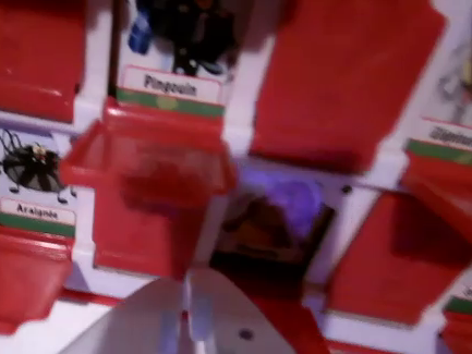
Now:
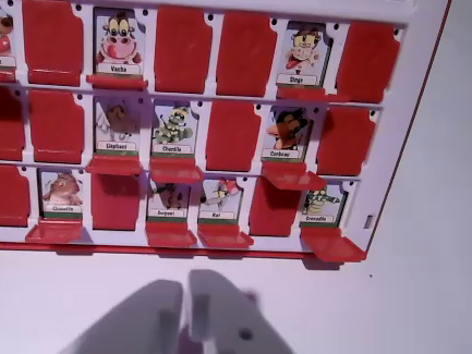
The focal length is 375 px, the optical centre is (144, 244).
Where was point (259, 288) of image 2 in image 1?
out of view
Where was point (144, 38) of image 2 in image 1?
out of view
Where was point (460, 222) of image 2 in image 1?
out of view
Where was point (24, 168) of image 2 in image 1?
hidden
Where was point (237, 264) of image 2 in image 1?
out of view
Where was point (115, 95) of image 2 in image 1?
out of view
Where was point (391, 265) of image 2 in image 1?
out of view
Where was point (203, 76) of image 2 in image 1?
out of view
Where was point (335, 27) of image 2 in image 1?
out of view
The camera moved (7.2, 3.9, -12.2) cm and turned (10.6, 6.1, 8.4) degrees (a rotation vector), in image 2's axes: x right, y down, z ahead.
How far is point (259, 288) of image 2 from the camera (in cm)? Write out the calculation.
Match in image 1: out of view, so can't triangulate
Depth by eye ≈ 24.0 cm
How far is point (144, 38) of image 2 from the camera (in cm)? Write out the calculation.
Match in image 1: out of view, so can't triangulate
Depth by eye ≈ 18.8 cm
